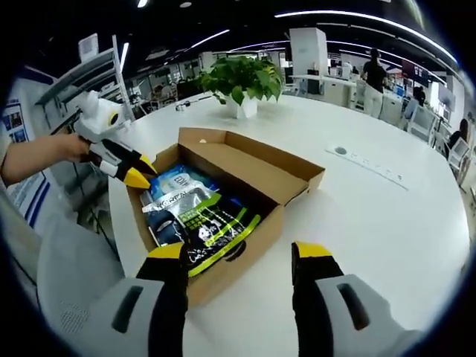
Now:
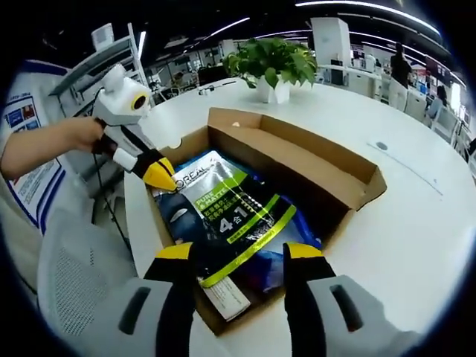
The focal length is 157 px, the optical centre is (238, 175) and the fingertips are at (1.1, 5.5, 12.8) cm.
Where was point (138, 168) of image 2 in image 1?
[119, 175]
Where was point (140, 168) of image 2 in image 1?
[121, 175]
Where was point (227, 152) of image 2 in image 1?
[194, 165]
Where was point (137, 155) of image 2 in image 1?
[117, 164]
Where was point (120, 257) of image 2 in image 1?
[108, 259]
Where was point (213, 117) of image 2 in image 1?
[183, 135]
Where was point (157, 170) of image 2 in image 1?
[134, 175]
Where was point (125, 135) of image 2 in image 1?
[107, 149]
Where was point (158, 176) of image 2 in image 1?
[135, 179]
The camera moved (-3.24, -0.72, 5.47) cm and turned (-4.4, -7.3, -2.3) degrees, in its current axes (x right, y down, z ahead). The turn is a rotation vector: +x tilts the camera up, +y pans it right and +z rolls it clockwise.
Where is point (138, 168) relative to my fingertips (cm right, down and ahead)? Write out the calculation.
Match in image 1: (119, 175)
Lens distortion: too large to triangulate
Depth by eye ≈ 17.3 cm
Right of the camera ≈ -12.9 cm
Down from the camera ≈ -1.0 cm
From the fingertips = (right, down, depth) − fingertips = (-12.9, -1.0, 17.3) − (1.1, 5.5, 12.8) = (-14.0, -6.5, 4.5) cm
Would the fingertips close on that exact spot? no
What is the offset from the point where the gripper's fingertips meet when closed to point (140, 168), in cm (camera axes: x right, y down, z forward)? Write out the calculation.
Match in image 1: (121, 175)
Lens distortion: too large to triangulate
Depth by eye ≈ 17.4 cm
Right of the camera ≈ -12.6 cm
Down from the camera ≈ -0.9 cm
From the fingertips = (right, down, depth) − fingertips = (-12.6, -0.9, 17.4) − (1.1, 5.5, 12.8) = (-13.7, -6.4, 4.6) cm
Would the fingertips close on that exact spot? no
